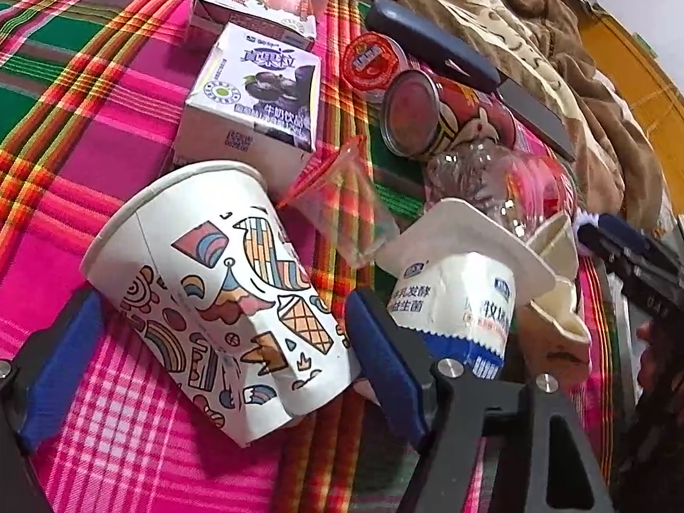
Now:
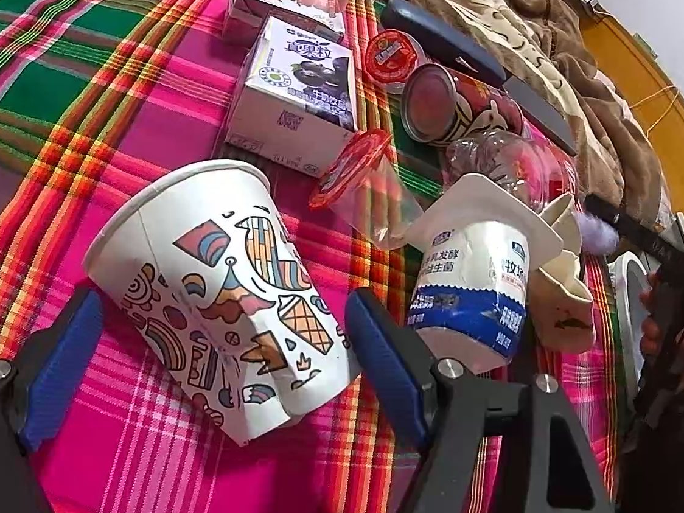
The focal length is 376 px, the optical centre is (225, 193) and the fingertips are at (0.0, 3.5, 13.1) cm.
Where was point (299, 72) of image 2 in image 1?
[252, 85]
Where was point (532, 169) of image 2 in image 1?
[523, 187]
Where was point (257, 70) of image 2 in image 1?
[202, 85]
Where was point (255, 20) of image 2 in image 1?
[216, 28]
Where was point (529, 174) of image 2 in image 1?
[520, 192]
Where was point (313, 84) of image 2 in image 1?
[267, 98]
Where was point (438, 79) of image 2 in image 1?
[420, 87]
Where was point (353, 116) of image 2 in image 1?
[313, 133]
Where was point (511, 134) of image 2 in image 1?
[501, 147]
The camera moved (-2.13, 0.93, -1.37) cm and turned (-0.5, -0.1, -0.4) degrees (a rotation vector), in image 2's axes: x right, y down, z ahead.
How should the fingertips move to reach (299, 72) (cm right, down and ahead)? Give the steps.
Match in image 1: (252, 85)
Lens distortion: small
Corrected for the turn = (252, 85) rotated by (0.5, 0.1, 0.4) degrees = (253, 82)
Parallax in x = 253 − 299 = -46 px
Pixels from centre = 253 − 225 = 28 px
Depth = (focal length × move right − pixels from centre × move ahead) ÷ parallax = (376 × (-2.13) − 28 × (-1.37)) ÷ (-46) = (-800.88 − (-38.36)) ÷ (-46) = -762.52 ÷ (-46) = 16.6 cm
Right of the camera ≈ 3.4 cm
Down from the camera ≈ -5.6 cm
From the fingertips = (right, down, depth) − fingertips = (3.4, -5.6, 16.6) − (0.0, 3.5, 13.1) = (3.4, -9.1, 3.5) cm
Between the fingers? no
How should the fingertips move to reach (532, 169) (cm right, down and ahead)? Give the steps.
Match in image 1: (523, 187)
Lens distortion: too large to triangulate
Estimated depth ≈ 14.3 cm
Right of the camera ≈ 15.6 cm
Down from the camera ≈ -1.2 cm
From the fingertips = (right, down, depth) − fingertips = (15.6, -1.2, 14.3) − (0.0, 3.5, 13.1) = (15.6, -4.7, 1.2) cm
Between the fingers? no
